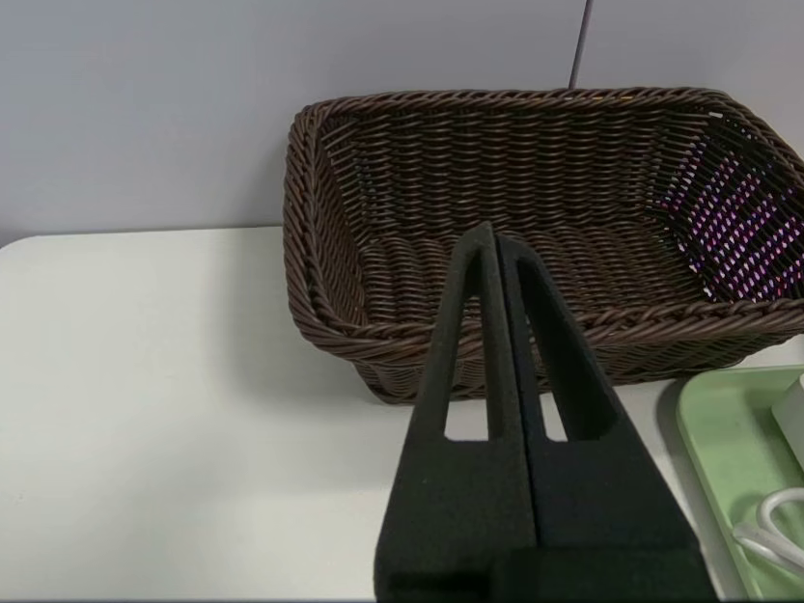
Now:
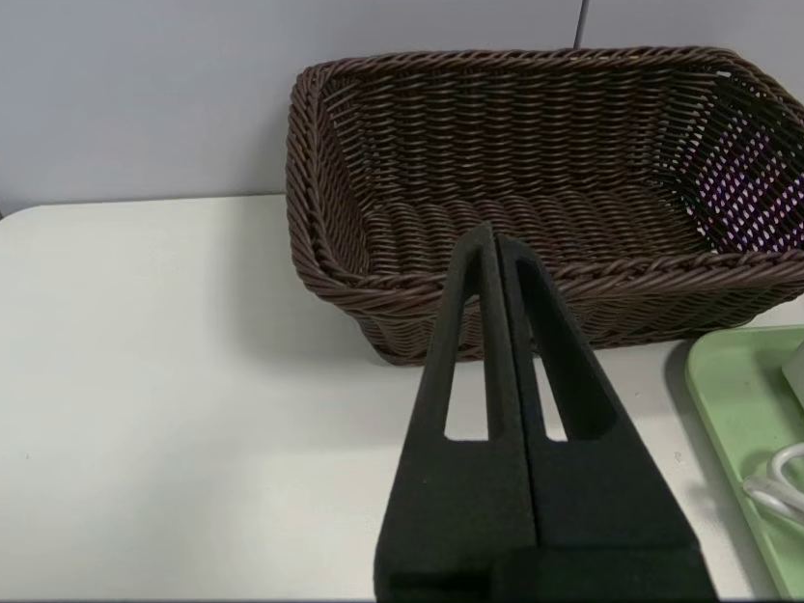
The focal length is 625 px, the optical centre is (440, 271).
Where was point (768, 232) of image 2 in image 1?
[759, 272]
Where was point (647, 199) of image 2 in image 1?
[640, 235]
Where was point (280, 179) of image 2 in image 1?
[277, 214]
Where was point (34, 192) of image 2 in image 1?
[31, 222]
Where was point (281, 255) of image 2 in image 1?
[277, 294]
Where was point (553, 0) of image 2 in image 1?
[549, 43]
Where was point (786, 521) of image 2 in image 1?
[775, 567]
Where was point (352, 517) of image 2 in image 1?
[346, 561]
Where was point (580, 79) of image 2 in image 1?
[575, 119]
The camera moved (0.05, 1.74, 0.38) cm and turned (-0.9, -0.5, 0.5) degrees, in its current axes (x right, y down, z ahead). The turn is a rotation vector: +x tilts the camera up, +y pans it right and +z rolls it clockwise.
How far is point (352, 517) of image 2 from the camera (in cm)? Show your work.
Match in image 1: (346, 561)
Lens distortion: small
With the camera's turn undone = (346, 561) rotated by (0.9, 0.5, -0.5) degrees = (355, 550)
Disparity in y = 550 - 517 = 33 px
Pixels from centre = 550 - 271 = 279 px
Depth = (focal length * move down - pixels from centre * move ahead) / disparity = (625 * 1.74 - 279 * 0.38) / 33 = (1087.5 - 106.02) / 33 = 981.48 / 33 = 29.7 cm
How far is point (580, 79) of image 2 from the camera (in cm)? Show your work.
Match in image 1: (575, 119)
Lens distortion: small
With the camera's turn undone = (575, 119) rotated by (0.9, 0.5, -0.5) degrees = (580, 107)
Disparity in y = 107 - 79 = 28 px
Pixels from centre = 107 - 271 = -164 px
Depth = (focal length * move down - pixels from centre * move ahead) / disparity = (625 * 1.74 - (-164) * 0.38) / 28 = (1087.5 - (-62.32)) / 28 = 1149.82 / 28 = 41.1 cm
